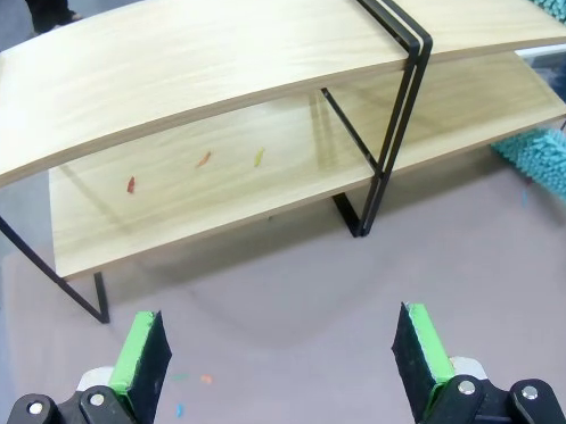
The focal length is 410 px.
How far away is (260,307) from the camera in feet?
1.889

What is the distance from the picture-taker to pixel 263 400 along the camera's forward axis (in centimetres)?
51.0

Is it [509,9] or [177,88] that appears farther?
[509,9]

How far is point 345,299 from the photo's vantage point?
0.584 metres

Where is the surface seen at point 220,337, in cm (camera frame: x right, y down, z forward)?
(-8.6, 17.4, 55.4)

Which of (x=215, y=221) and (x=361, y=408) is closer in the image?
(x=215, y=221)

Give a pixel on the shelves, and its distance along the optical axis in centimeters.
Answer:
[204, 53], 34.6 centimeters

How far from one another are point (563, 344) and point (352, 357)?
0.357 metres

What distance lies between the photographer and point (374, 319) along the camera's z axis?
1.860ft

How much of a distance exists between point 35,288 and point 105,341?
0.160 meters

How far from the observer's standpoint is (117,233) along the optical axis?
454 millimetres

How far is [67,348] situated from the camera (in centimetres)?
53.4

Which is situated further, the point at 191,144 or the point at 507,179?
the point at 507,179

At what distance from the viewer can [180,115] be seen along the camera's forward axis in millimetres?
311

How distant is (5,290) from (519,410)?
727 millimetres

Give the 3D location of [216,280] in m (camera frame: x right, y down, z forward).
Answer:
(-0.096, 0.100, 0.596)

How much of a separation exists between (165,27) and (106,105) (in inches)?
4.41

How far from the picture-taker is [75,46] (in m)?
0.361
